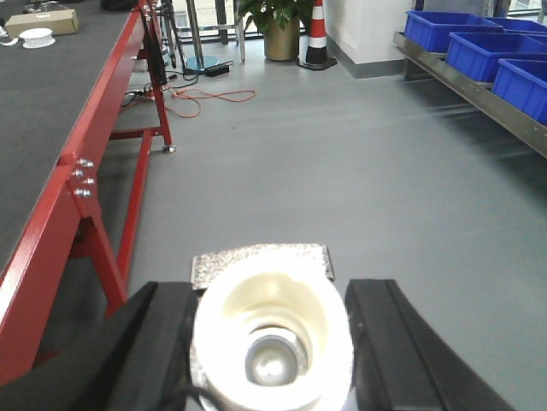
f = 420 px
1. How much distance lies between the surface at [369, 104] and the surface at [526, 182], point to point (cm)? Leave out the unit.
108
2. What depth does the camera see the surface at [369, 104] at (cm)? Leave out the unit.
280
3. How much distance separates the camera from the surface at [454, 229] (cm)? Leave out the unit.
179
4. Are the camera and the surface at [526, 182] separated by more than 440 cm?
No.
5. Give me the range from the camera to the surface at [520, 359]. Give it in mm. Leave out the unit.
1310
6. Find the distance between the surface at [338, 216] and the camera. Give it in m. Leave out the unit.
1.88
